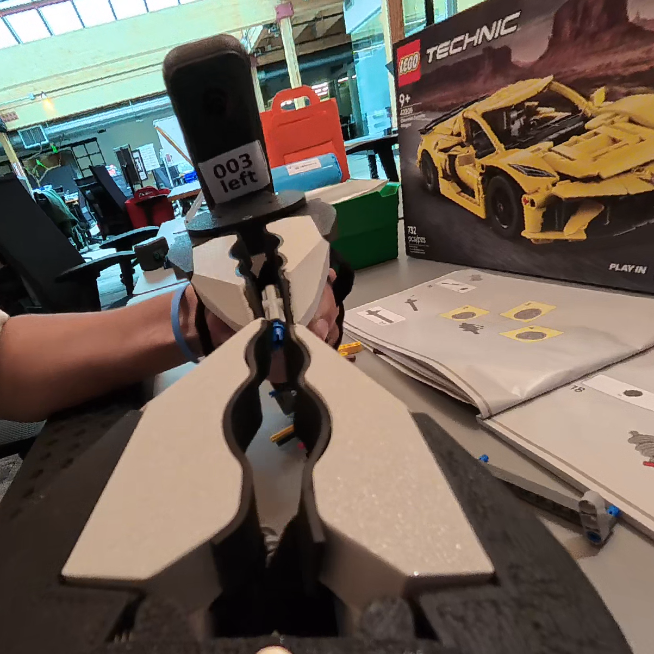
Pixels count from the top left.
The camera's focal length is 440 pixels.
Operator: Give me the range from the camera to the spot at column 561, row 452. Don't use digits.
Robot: Twenty-six centimetres
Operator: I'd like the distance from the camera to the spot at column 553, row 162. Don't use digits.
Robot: Forty-six centimetres
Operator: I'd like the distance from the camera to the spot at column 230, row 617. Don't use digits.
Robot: Nineteen centimetres
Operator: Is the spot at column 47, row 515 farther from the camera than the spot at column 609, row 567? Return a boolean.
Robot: False
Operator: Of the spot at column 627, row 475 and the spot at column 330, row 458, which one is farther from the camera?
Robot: The spot at column 627, row 475
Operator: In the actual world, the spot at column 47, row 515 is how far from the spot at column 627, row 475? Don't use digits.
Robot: Twenty-six centimetres
